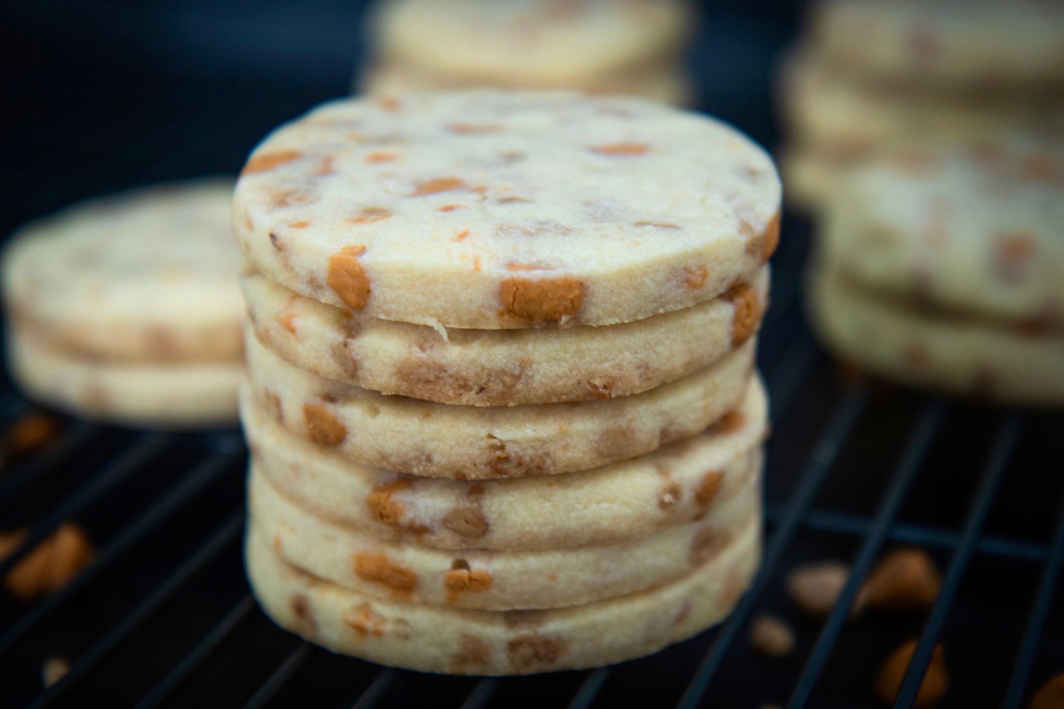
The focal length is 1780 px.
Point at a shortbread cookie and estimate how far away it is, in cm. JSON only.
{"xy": [505, 209], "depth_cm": 19.5}
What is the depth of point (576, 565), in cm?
19.9
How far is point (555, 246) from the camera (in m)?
0.19
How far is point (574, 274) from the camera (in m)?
0.18
